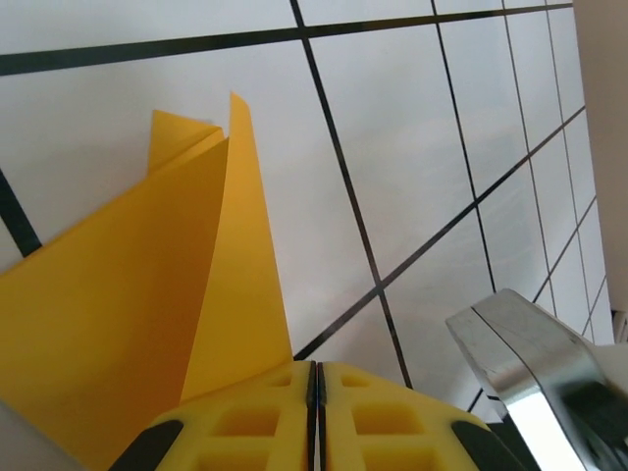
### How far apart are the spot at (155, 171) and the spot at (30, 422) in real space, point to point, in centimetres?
The straight-line distance between the spot at (155, 171) and the spot at (30, 422) is 6.1 centimeters.

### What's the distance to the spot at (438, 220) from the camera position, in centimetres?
Relative to the camera, the spot at (438, 220) sits at a depth of 19.3 centimeters.

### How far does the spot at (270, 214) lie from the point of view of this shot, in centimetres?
The spot at (270, 214) has a depth from the camera of 12.3 centimeters.

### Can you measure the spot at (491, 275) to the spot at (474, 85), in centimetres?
In the real scene, the spot at (491, 275) and the spot at (474, 85) are separated by 11.2 centimeters, point to point.

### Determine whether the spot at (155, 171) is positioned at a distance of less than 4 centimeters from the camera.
no

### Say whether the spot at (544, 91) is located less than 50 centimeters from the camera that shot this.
yes

